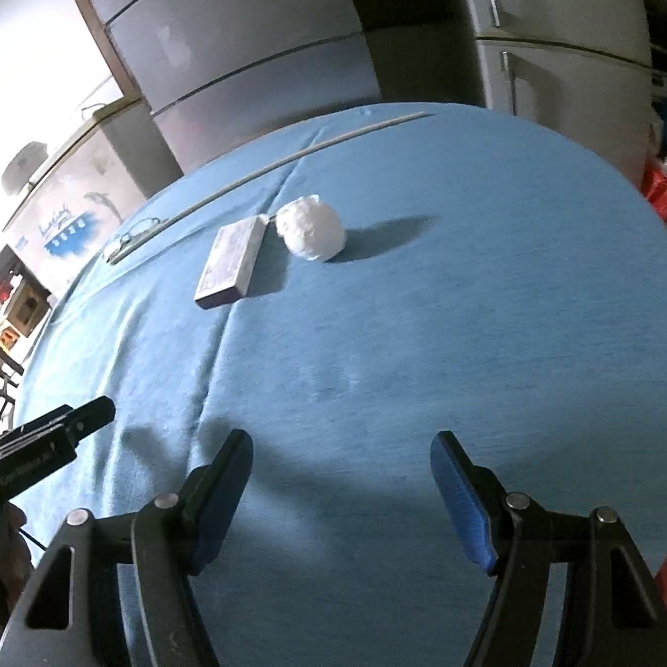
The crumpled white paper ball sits 234 millimetres from the camera.
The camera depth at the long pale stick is 430 millimetres.
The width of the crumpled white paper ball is 48 millimetres.
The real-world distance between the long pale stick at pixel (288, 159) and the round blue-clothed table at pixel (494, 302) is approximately 387 millimetres.
